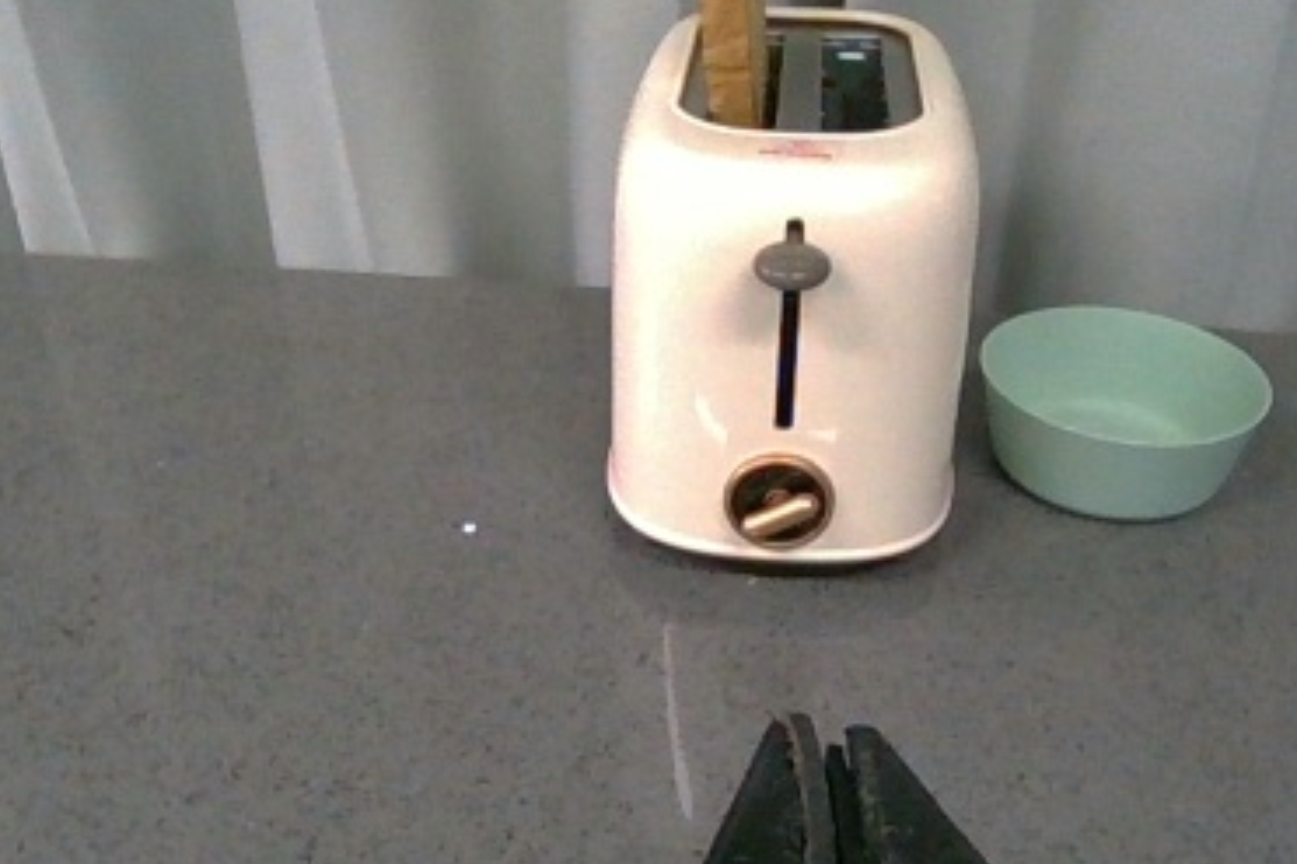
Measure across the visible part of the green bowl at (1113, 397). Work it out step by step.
Physical span ≈ 11.2 cm
Edges: (991, 414), (1267, 414)
Apparent span = 1267 - 991 = 276 px
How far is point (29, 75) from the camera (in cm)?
71.4
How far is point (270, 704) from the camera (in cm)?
47.0
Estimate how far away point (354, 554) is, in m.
0.55
